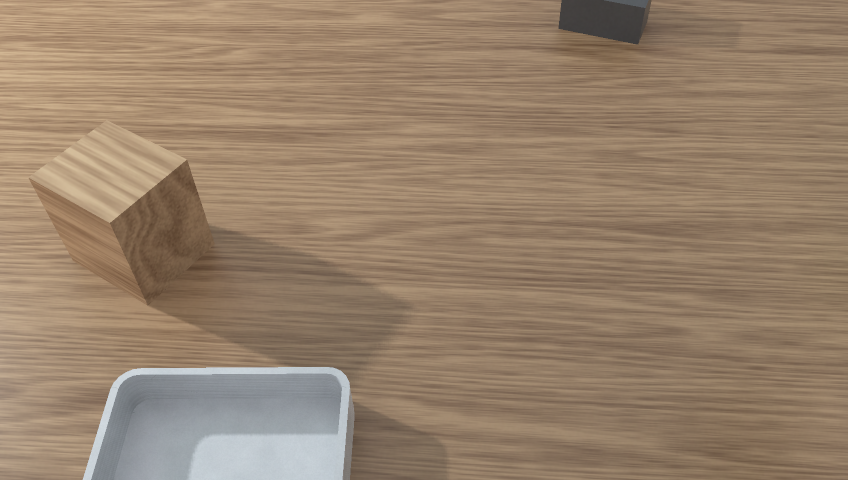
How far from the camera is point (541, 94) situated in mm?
637

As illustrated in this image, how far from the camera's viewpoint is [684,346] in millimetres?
478

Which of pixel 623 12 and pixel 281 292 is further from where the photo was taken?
pixel 623 12

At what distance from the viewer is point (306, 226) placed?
0.550m

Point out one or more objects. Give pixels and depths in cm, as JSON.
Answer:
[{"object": "block", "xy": [125, 210], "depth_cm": 45.9}]

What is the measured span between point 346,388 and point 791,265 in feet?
0.961

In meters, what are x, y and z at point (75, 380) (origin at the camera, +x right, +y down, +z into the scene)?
(-0.202, 0.082, 0.474)

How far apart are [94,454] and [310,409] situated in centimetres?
11.2

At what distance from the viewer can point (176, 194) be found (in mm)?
490

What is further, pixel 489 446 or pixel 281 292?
pixel 281 292

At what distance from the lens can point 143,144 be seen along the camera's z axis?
49.6 cm

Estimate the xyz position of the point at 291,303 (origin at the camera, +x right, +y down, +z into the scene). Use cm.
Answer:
(-8.2, 3.9, 50.7)

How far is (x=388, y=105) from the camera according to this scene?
0.634 metres

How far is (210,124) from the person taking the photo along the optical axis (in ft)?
2.048

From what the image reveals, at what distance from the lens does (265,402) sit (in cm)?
45.7

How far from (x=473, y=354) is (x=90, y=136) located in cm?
26.9

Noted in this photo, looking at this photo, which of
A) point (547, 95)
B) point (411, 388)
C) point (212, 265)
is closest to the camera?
point (411, 388)

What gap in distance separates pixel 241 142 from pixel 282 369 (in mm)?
228
